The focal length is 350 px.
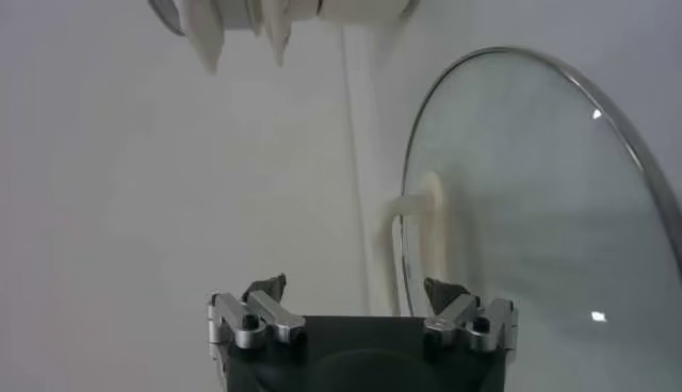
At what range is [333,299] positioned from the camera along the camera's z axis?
0.581 metres

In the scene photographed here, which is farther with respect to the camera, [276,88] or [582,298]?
[276,88]

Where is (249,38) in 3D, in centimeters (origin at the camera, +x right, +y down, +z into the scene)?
(-15.5, -27.6, 59.3)

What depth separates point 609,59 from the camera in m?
0.155

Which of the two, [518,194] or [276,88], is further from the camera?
[276,88]

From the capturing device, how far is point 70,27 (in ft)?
1.745

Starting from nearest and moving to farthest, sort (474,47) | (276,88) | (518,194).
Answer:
1. (518,194)
2. (474,47)
3. (276,88)

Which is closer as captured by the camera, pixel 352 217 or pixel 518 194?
pixel 518 194

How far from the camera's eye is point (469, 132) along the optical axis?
0.897 feet

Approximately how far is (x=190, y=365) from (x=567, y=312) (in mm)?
513

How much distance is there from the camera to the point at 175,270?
20.80 inches

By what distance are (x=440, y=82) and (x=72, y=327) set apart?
0.572 m

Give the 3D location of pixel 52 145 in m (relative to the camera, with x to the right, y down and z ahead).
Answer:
(-0.419, -0.082, 0.506)

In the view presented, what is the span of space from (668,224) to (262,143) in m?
0.524

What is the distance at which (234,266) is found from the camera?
0.550 meters

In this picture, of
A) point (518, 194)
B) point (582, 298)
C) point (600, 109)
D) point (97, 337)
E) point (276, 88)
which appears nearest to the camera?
point (600, 109)

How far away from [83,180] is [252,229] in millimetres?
252

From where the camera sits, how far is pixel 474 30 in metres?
0.251

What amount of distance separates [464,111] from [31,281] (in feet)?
1.948

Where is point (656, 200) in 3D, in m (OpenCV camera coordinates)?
(0.130, 0.000, 0.143)

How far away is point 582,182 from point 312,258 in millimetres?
450

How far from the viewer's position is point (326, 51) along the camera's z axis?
611 mm

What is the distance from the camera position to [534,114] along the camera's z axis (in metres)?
0.202
